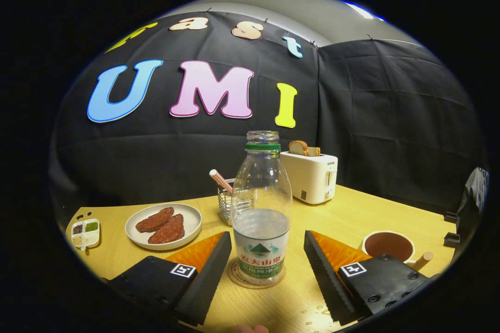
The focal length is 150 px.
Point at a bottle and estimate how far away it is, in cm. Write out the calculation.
Pixel: (261, 195)
Endpoints: (231, 205), (291, 210)
Size in pixels = √((291 − 231)² + (210 − 205)²) = 60 px
Actual size ≈ 5.6 cm
Depth = focal length × actual size / size in pixels = 150 × 5.6 / 60 = 14.0 cm
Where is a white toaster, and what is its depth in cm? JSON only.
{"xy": [310, 170], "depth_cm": 43.4}
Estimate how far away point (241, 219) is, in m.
0.130
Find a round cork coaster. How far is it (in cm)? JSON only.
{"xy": [234, 274], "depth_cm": 16.4}
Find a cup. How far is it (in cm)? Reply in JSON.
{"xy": [387, 242], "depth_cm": 13.3}
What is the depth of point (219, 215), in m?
0.373
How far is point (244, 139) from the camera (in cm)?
61.9
